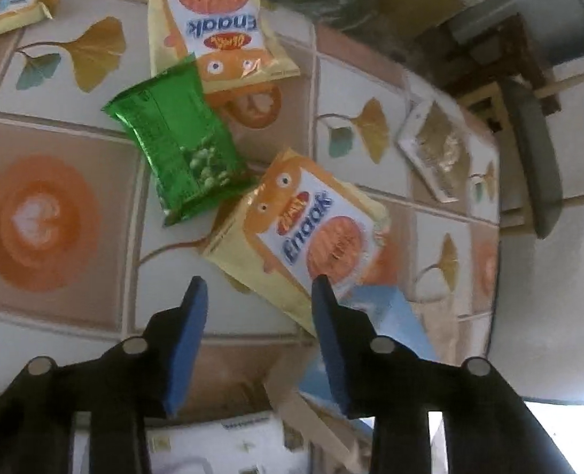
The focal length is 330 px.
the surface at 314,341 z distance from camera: 0.195m
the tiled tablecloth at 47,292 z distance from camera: 0.123m
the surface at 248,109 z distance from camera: 0.185m
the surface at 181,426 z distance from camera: 0.128m
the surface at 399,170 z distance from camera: 0.249m
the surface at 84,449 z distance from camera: 0.110m
